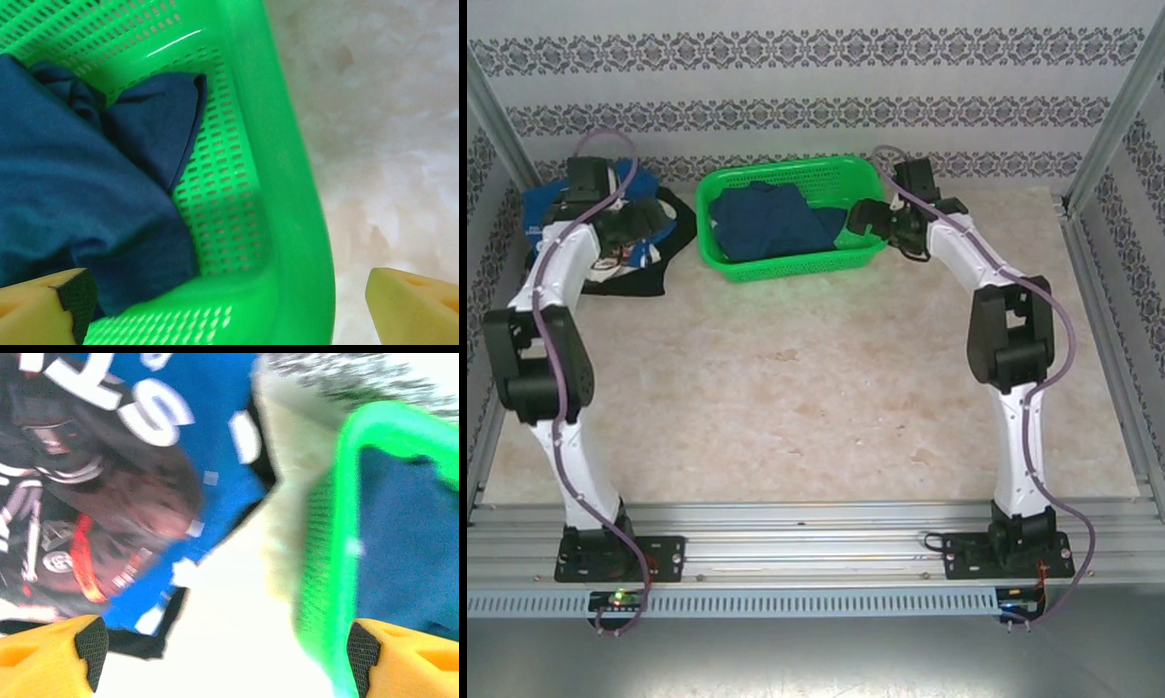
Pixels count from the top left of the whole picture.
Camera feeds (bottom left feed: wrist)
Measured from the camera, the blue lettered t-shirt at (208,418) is 14.5 cm away.
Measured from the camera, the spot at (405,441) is 25.5 cm away.
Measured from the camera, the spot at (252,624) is 26.3 cm away.
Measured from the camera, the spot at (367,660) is 8.4 cm away.
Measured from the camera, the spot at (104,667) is 21.6 cm away.
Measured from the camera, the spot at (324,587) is 21.5 cm away.
